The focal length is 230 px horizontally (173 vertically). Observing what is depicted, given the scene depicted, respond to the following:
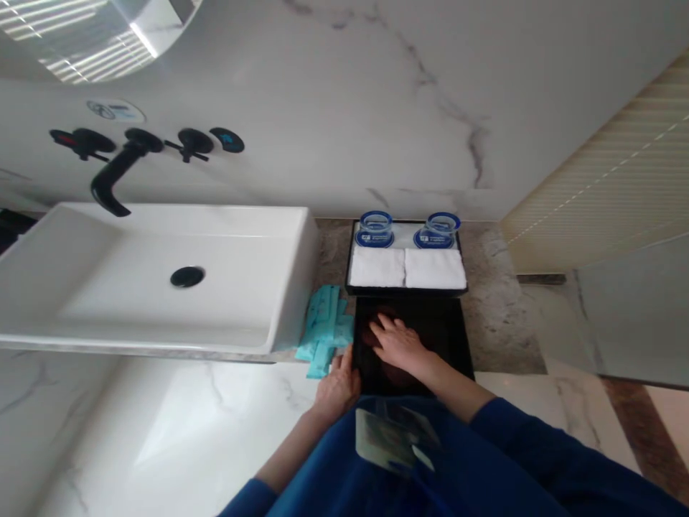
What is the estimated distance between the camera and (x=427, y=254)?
46.7 centimetres

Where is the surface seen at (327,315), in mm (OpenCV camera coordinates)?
(-35, 170, 514)

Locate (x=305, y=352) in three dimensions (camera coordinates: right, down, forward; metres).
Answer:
(-0.082, 0.271, 0.500)

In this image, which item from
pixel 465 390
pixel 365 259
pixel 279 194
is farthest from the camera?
pixel 279 194

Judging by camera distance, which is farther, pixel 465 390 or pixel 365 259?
pixel 365 259

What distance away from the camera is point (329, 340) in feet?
1.613

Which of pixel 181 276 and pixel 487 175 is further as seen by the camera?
pixel 181 276

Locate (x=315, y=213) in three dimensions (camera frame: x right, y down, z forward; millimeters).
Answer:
(-78, -171, 659)

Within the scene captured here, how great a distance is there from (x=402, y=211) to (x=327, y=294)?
1.217ft

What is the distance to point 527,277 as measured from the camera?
1.345 meters

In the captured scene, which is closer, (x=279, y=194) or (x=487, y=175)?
(x=487, y=175)

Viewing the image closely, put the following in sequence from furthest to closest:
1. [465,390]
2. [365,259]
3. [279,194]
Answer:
[279,194] > [365,259] > [465,390]

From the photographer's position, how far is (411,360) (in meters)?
0.368

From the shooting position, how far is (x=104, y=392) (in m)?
1.365

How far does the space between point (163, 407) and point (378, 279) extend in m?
1.662

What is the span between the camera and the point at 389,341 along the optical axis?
414 millimetres

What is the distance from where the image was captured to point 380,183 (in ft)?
1.771

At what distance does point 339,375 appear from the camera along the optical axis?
402mm

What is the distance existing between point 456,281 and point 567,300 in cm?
149.8

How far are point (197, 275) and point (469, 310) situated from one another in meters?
0.683

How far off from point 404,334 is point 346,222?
0.466 m

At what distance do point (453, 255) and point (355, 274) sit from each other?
21.1 cm

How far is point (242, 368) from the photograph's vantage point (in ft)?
3.813
